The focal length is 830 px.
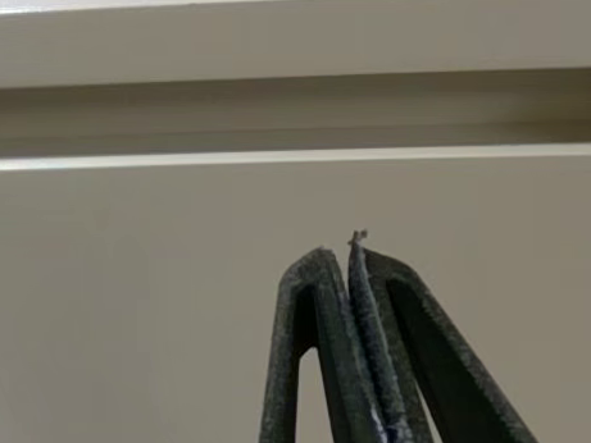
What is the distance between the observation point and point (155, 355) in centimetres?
27.0

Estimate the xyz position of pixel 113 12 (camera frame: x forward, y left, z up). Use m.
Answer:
(0.212, 0.046, 0.052)

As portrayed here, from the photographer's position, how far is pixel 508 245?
25.2 cm

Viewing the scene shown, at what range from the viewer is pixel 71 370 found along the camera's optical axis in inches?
10.69

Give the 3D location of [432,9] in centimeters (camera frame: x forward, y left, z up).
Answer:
(21.8, -3.4, 5.2)

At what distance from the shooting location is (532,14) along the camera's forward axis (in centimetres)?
22.1

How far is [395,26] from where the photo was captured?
219 millimetres

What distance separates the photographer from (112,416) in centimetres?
28.8

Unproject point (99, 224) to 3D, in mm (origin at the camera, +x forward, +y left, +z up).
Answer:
(239, 58, -1)

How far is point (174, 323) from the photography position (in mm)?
263

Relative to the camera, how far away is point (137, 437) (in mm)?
296

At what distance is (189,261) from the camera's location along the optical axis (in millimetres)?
249
